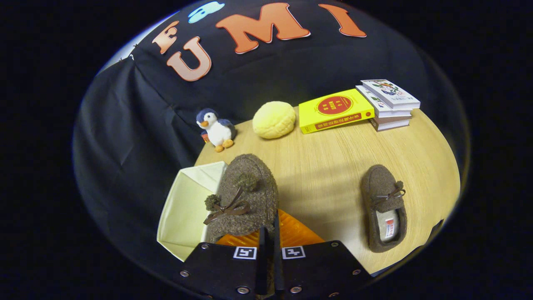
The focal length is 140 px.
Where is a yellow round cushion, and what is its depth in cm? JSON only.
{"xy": [275, 117], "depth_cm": 43.7}
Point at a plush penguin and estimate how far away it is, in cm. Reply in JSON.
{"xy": [221, 130], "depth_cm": 56.4}
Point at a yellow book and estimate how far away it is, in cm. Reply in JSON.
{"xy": [343, 107], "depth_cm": 38.9}
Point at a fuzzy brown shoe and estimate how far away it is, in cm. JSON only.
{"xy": [384, 191], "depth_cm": 18.1}
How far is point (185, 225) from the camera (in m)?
0.278
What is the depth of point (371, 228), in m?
0.162
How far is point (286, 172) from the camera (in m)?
0.393
